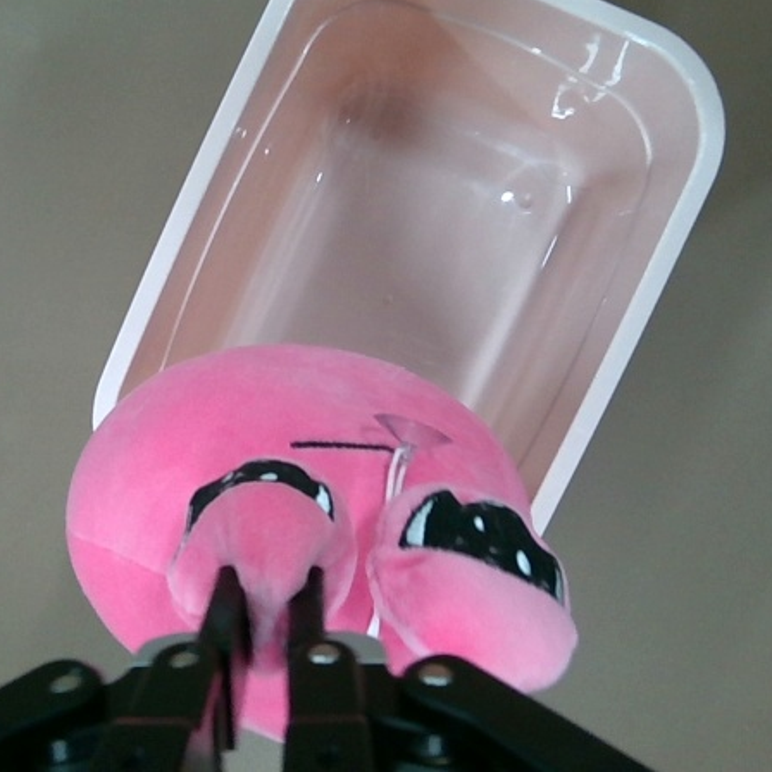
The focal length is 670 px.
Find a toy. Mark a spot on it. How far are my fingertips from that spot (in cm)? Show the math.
Where the fingertips would meet: at (270, 603), depth ≈ 16.4 cm
Toy: at (278, 460), depth ≈ 19.2 cm
Forward = object depth - fingertip depth = 19.2 - 16.4 = 2.8 cm
Right of the fingertips ≈ 0.0 cm
Down from the fingertips ≈ -3.1 cm
Straight-line distance = √(forward² + right² + down²) = √(2.8² + 0.0² + (-3.1)²) = 4.2 cm
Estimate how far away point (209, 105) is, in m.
0.472
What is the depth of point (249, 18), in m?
0.467
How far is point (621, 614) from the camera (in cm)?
46.1
